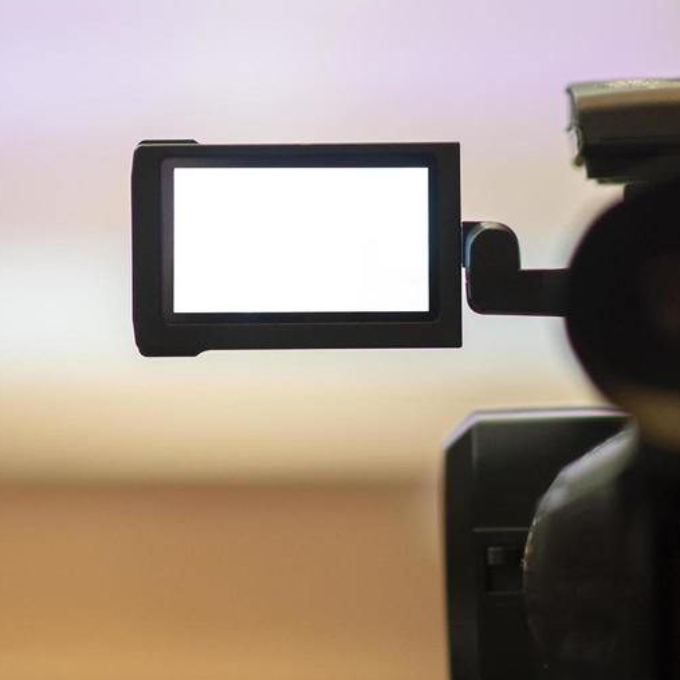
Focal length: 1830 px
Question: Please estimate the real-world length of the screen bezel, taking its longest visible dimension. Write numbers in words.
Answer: four inches

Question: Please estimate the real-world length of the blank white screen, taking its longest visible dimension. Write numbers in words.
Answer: three inches

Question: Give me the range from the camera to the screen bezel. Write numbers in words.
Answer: twenty inches

